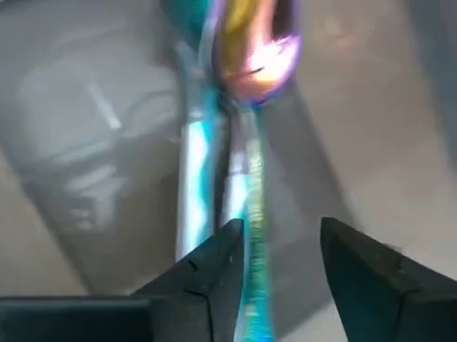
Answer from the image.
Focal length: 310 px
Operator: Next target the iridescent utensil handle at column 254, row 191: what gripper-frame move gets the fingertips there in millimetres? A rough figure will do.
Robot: Left by 9 millimeters / up by 10 millimeters / forward by 11 millimeters
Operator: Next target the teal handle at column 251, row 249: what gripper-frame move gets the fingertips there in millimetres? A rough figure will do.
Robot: Left by 10 millimeters / down by 10 millimeters / forward by 1 millimeter
